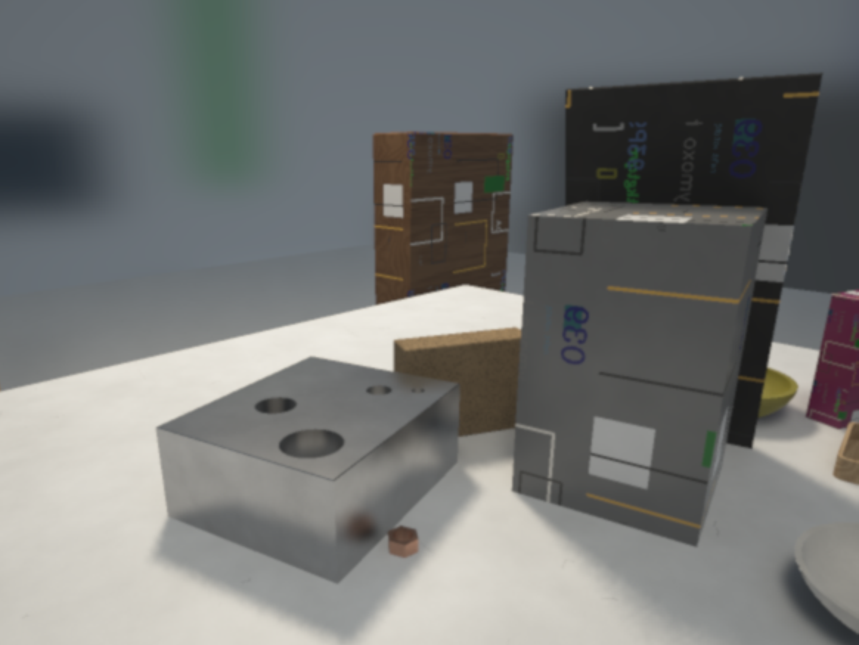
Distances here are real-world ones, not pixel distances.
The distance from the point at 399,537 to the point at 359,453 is 6.0 cm.
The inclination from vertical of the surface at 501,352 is 0°.
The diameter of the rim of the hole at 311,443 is 3.5 cm.
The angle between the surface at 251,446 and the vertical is 89°.
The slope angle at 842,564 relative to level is 37°.
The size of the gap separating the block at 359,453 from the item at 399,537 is 0.5 cm.
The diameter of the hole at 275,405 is 2.6 cm.
